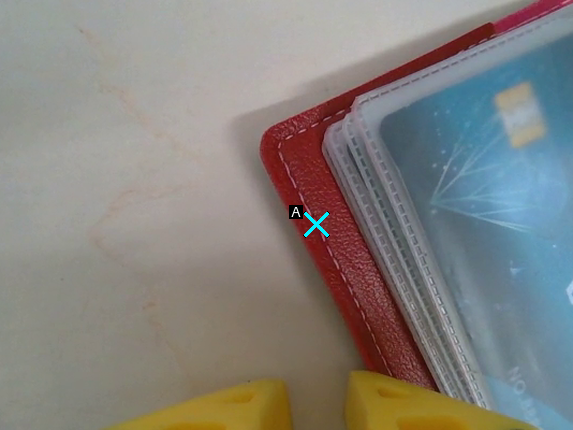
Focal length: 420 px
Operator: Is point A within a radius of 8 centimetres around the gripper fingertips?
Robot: Yes.
